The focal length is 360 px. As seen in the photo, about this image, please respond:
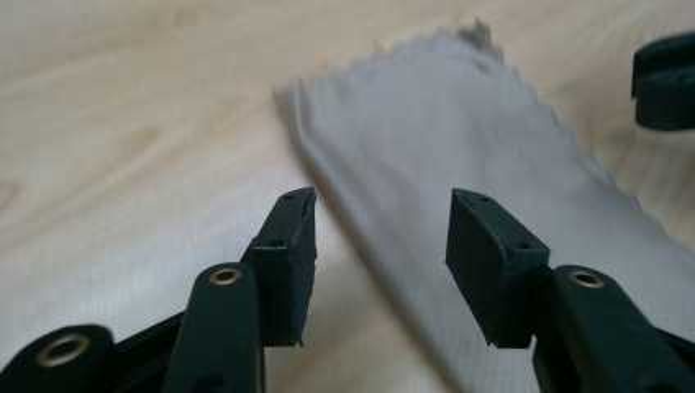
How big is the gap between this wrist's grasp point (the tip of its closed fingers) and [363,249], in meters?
0.026

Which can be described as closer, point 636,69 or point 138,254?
point 138,254

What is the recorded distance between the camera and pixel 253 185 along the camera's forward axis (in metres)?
0.141

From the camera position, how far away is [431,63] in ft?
0.622

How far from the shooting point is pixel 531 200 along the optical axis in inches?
6.20

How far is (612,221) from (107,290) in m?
0.203

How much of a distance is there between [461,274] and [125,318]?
10.4cm

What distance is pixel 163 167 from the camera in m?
0.139

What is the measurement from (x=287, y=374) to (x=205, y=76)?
0.431 feet

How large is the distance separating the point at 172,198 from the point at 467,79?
0.154 m

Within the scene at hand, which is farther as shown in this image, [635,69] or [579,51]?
[579,51]

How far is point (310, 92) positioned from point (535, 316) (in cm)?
13.3

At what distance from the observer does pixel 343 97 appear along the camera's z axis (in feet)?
0.555

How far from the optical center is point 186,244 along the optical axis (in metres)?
0.127

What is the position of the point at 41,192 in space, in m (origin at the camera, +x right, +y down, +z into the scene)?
(-0.111, -0.002, 0.127)

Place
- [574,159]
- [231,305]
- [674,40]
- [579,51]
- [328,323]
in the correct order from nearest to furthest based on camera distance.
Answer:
[231,305]
[328,323]
[674,40]
[574,159]
[579,51]

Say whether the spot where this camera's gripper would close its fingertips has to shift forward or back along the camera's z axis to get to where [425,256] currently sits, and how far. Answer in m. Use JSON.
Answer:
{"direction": "forward", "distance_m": 0.024}

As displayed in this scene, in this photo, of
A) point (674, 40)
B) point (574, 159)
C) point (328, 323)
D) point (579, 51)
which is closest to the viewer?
point (328, 323)

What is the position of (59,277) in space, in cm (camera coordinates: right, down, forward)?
(-9.4, 2.6, 11.6)

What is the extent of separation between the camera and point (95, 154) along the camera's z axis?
0.137m

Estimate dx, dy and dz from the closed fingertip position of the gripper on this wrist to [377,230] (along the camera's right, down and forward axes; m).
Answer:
(0.002, 0.006, 0.027)

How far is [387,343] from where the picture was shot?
0.121m

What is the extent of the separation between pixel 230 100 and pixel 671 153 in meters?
0.224

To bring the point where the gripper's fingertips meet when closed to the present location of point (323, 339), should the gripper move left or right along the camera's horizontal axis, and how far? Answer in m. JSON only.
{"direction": "left", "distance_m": 0.018}

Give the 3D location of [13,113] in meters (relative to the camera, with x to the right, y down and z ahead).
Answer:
(-0.132, -0.033, 0.140)

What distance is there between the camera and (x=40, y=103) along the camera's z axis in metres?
0.144

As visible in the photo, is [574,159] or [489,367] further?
[574,159]
